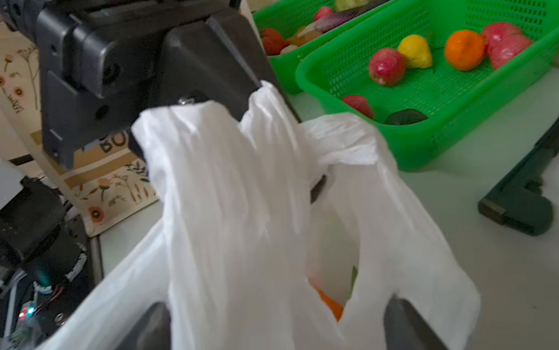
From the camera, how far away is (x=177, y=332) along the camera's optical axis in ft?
0.312

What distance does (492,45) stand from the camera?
54.4 cm

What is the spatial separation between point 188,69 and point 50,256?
0.463 metres

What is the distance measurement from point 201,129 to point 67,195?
0.527 metres

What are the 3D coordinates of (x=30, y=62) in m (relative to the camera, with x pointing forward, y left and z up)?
(0.435, 0.309, 0.131)

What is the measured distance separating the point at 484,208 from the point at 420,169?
9.5cm

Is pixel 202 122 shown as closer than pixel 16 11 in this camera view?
Yes

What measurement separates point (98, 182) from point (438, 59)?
0.592 meters

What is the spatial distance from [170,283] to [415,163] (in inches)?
16.73

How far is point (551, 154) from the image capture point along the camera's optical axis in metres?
0.426

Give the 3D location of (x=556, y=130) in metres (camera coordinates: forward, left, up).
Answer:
(0.443, -0.339, 0.053)

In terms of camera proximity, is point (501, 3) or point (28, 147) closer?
point (28, 147)

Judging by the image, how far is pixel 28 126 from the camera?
469 millimetres

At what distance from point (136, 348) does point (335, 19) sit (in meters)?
0.717

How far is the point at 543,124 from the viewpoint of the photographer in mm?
472

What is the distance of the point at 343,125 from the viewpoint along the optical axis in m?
0.143

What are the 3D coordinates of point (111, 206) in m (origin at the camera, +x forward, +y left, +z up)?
(0.583, 0.263, -0.042)

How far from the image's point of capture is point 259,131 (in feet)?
0.411

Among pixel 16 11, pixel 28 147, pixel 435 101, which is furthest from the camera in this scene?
pixel 435 101

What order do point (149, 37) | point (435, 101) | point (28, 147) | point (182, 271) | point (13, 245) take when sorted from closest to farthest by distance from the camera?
point (182, 271) < point (149, 37) < point (13, 245) < point (28, 147) < point (435, 101)

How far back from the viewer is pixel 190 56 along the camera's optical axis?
0.418 ft

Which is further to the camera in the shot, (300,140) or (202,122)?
(300,140)

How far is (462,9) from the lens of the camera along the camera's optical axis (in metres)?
0.623
